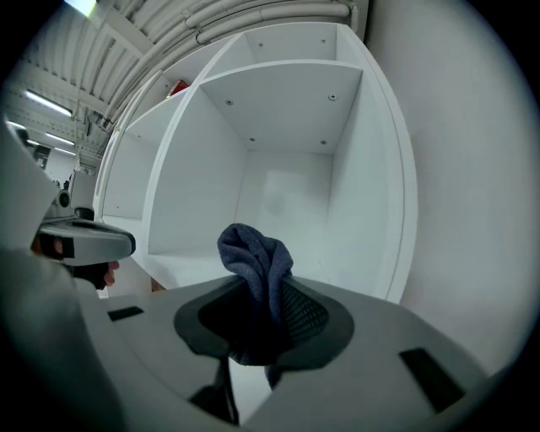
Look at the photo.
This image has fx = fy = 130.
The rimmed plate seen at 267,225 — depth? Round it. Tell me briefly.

I don't see a rimmed plate.

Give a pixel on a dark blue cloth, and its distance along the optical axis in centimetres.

256,258, 11 centimetres

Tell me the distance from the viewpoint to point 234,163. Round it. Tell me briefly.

Its depth is about 32 centimetres.

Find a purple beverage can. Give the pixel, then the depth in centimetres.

I'd need a view that shows the purple beverage can, and this one doesn't.

